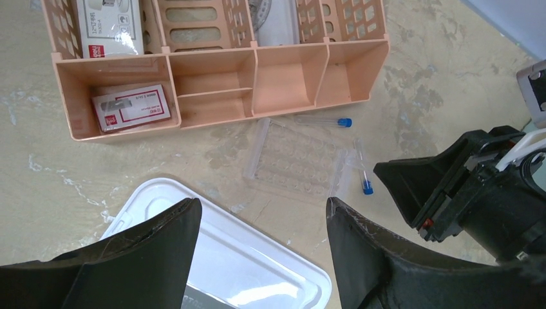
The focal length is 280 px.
Determine the left-right offset of the peach slotted organizer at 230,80 from the fingertips. (Unit: centimeters) Return JSON. Use signs: + is left.

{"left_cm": 4.9}

Based on this wrist cam shot, is the red-and-white box at 133,107 left of where the TCP is now? Return JSON.

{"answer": true}

After a 20 cm push forward along its pointing axis, is the end effector still shy of the red-and-white box at 133,107? Return JSON.

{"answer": false}

i need the depth for the peach slotted organizer
(Unit: centimeters) Return JSON.

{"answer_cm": 33.2}

